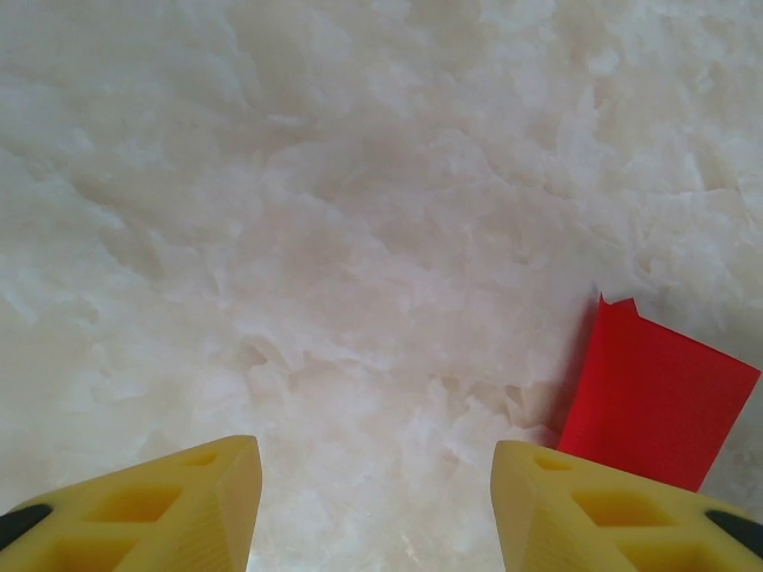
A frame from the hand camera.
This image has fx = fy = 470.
Compute the distance along the gripper's forward axis from the finger tips to the red paper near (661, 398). -> about 13.9 cm
How far should the hand move laterally to line up with the red paper? -> right: 15.9 cm
